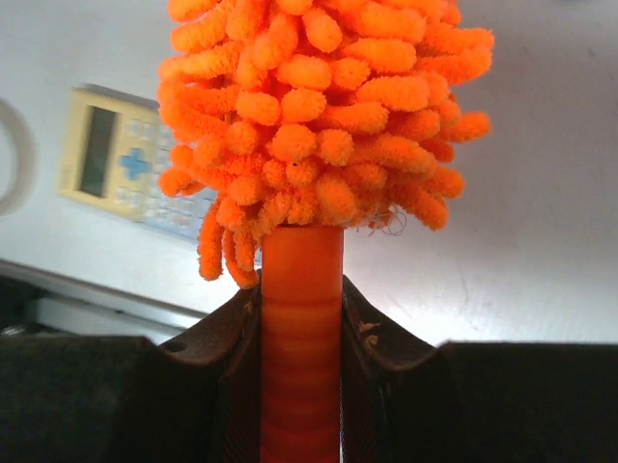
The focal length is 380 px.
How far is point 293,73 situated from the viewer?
93mm

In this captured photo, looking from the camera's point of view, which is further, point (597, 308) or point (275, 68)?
point (597, 308)

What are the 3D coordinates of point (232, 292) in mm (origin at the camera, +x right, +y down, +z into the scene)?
(-54, 41, 271)

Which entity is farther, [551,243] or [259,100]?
[551,243]

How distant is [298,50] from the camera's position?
97mm

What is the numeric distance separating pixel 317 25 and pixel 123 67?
22.9 centimetres

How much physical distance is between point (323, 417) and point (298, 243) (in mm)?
52

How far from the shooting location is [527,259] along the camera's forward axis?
0.230 m

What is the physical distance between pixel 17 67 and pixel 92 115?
3.27 inches

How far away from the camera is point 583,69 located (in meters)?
0.211

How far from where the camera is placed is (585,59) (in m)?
0.210

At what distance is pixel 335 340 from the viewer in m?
0.114

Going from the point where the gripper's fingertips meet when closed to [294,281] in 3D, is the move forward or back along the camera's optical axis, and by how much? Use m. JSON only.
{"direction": "back", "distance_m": 0.041}

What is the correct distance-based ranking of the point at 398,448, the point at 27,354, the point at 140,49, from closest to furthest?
the point at 27,354
the point at 398,448
the point at 140,49

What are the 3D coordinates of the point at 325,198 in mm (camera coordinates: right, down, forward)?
(5, -10, 98)

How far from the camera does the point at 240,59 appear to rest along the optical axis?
9.7 cm

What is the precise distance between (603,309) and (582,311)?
0.035 feet

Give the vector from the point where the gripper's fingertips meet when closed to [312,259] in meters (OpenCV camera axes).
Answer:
(0.003, -0.010, -0.041)

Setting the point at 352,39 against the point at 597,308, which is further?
the point at 597,308

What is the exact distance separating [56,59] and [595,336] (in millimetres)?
404

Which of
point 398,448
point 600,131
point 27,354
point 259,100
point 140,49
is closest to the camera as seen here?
point 27,354

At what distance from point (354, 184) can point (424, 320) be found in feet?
0.567

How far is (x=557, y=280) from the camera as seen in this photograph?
0.749 feet

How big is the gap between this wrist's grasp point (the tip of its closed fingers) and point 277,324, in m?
0.040

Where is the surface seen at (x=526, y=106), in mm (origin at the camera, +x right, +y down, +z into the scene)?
(126, -75, 219)

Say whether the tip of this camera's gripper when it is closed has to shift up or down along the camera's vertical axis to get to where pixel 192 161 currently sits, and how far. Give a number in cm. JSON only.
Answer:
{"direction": "up", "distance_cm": 3.8}

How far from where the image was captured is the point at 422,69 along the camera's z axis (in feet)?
0.330
